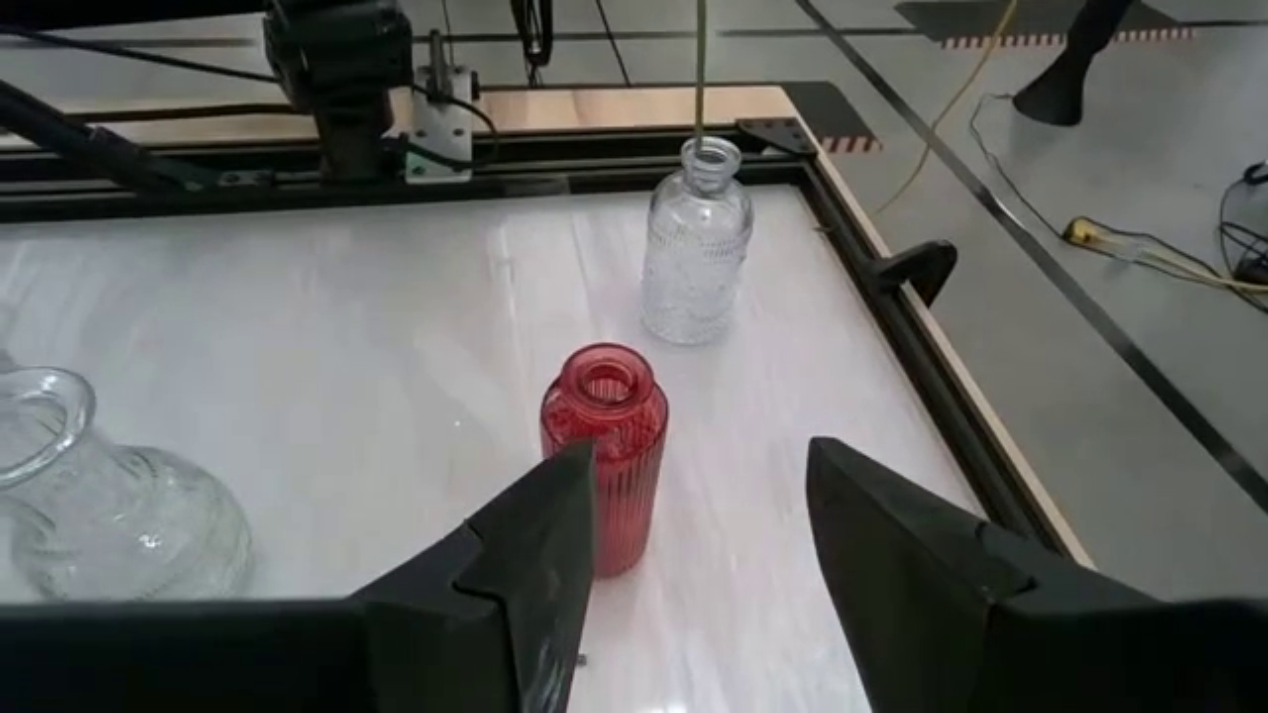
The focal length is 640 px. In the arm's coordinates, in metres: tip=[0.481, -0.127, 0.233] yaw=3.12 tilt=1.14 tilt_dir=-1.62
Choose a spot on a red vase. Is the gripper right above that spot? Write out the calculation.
Red vase: pixel (605, 407)
Where the gripper would land: below the picture
Gap right in the picture ≈ -0.018 m
Gap up in the picture ≈ 0.097 m
Picture right, in the arm's axes = (cos(yaw), sin(yaw)) = (cos(3.12), sin(3.12)) = (-1.000, 0.022)
Picture up, in the arm's axes = (-sin(yaw), cos(yaw)) = (-0.022, -1.000)
Move = gap right * picture right + gap up * picture up = -0.018 * (-1.000, 0.022) + 0.097 * (-0.022, -1.000) = (0.016, -0.097) m
Goal = tip + move = (0.481, -0.127) + (0.016, -0.097) = (0.497, -0.224) m
Length of the move = sqrt(0.016^2 + (-0.097)^2) = 0.098 m
Lined up (within 0.02 m)? 0.098 >= 0.02, so no
